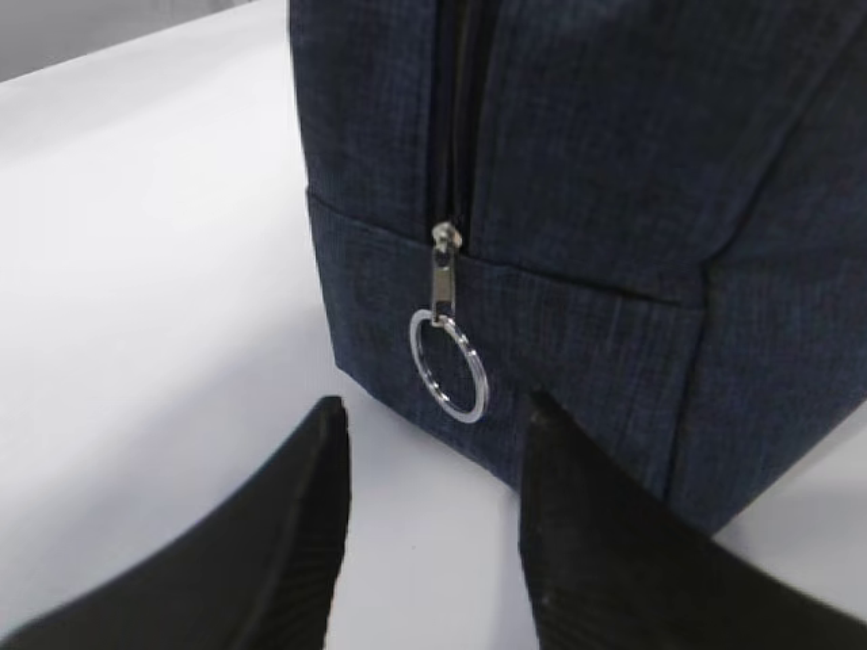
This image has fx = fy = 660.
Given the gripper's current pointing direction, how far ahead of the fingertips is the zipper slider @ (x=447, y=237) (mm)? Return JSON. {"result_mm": 39}
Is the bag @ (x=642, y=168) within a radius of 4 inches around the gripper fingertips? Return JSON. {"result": true}
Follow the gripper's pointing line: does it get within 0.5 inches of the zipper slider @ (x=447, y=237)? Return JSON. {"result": false}
